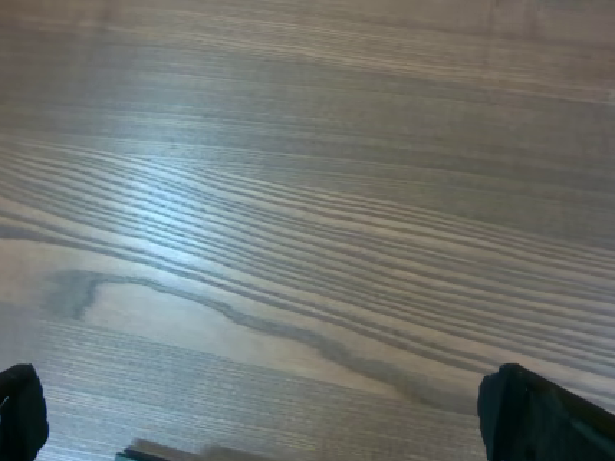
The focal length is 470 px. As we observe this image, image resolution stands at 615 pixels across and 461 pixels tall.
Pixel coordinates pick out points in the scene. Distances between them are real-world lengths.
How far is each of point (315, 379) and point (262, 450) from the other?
0.215 ft

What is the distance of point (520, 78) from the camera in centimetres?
41.4

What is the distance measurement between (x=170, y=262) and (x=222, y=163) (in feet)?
0.319

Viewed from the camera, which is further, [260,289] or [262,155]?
[262,155]

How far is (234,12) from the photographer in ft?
1.459

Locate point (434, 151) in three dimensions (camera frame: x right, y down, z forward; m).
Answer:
(0.106, -0.066, 0.401)

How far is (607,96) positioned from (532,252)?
5.96 inches

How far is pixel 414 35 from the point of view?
1.407 ft

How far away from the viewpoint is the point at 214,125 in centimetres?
41.6

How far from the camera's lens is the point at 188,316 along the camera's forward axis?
37.6cm

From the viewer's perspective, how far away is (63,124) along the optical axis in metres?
0.424

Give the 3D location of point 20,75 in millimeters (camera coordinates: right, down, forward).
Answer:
(-286, -155, 440)

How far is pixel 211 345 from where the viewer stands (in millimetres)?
370

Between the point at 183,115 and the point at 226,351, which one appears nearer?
the point at 226,351

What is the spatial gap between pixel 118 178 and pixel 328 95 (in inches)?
7.98

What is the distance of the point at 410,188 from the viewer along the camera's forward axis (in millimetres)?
394

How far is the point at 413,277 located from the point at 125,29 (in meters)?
0.361

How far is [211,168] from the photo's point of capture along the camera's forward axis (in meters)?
0.406

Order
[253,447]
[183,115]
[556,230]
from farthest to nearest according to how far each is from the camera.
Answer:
[183,115]
[556,230]
[253,447]

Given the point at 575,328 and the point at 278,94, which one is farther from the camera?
the point at 278,94

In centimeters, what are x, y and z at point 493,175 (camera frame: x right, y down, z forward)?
(15.1, -4.5, 39.3)

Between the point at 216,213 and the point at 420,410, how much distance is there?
223 millimetres

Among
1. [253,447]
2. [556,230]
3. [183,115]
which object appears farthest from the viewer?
[183,115]
